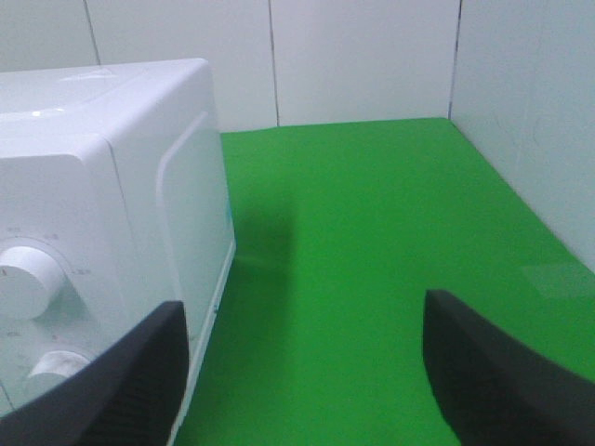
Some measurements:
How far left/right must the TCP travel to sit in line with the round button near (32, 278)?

Something like 13.3 centimeters left.

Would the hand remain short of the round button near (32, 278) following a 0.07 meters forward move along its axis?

Yes

